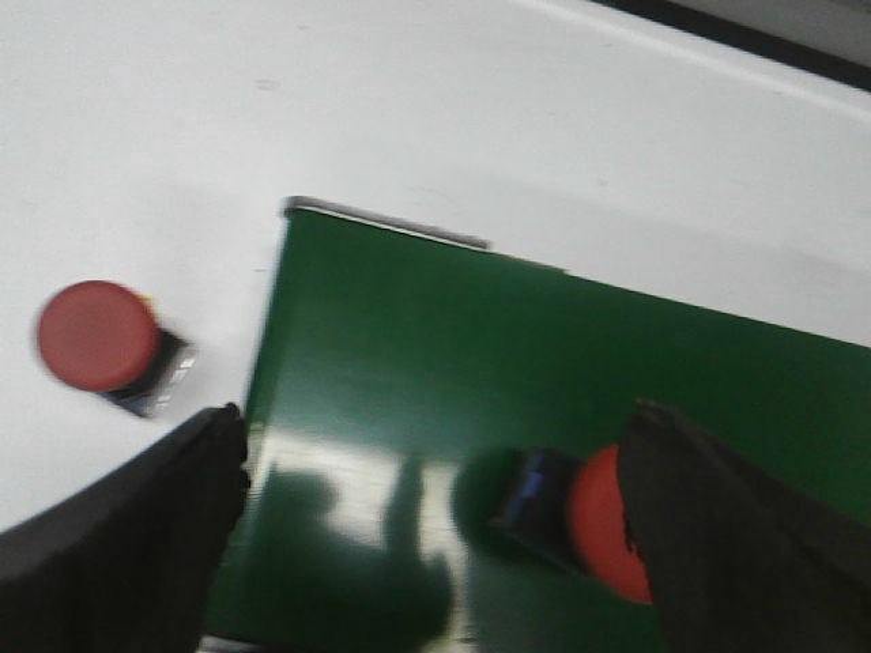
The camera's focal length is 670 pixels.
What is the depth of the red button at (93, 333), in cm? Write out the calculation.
Actual size ≈ 3.8 cm
Edges: (44, 309), (150, 362)
Size in pixels = sqrt((150 - 44)^2 + (362 - 309)^2) = 119 px
Distance = focal length * actual size / size in pixels = 670 * 3.8 / 119 = 21.4 cm
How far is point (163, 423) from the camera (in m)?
0.289
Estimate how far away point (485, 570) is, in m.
0.229
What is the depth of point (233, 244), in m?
0.316
